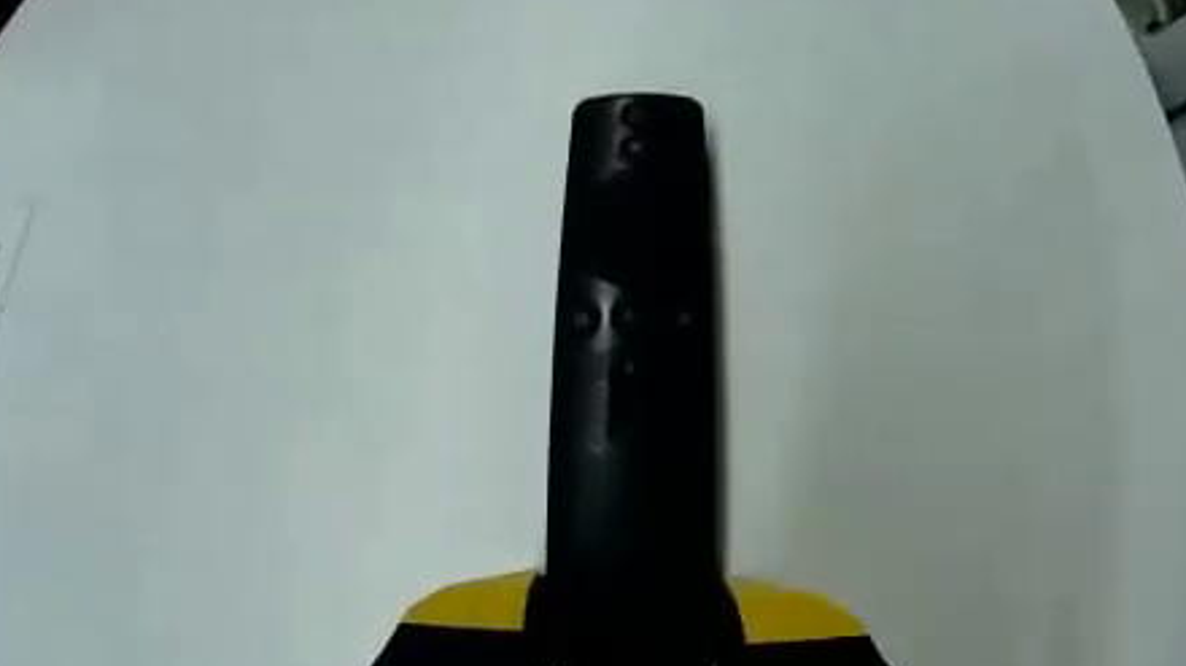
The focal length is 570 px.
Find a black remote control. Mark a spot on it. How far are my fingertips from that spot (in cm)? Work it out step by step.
Where the fingertips would meet: at (629, 512), depth ≈ 12.4 cm
Black remote control: at (632, 586), depth ≈ 10.6 cm
Forward = object depth - fingertip depth = 10.6 - 12.4 = -1.8 cm
Right of the fingertips ≈ 0.1 cm
Down from the fingertips ≈ 1.0 cm
Total distance = √(forward² + right² + down²) = √((-1.8)² + 0.1² + 1.0²) = 2.1 cm
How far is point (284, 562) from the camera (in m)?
0.127
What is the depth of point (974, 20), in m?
0.188
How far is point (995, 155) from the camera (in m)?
0.165
